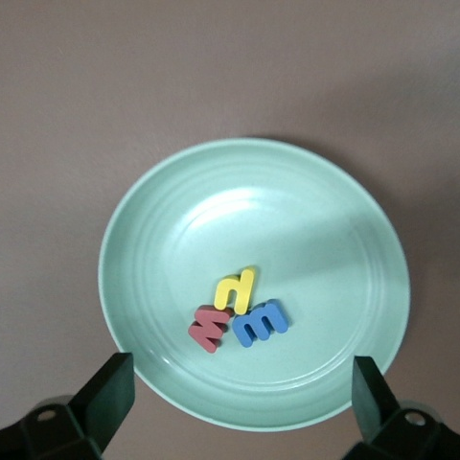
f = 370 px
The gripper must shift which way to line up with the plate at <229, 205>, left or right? Left
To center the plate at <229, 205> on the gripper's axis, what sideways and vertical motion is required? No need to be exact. 1 centimeter left; 7 centimeters up
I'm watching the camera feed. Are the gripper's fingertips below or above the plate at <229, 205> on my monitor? Below
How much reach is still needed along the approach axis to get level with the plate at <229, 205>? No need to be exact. ~9 centimeters
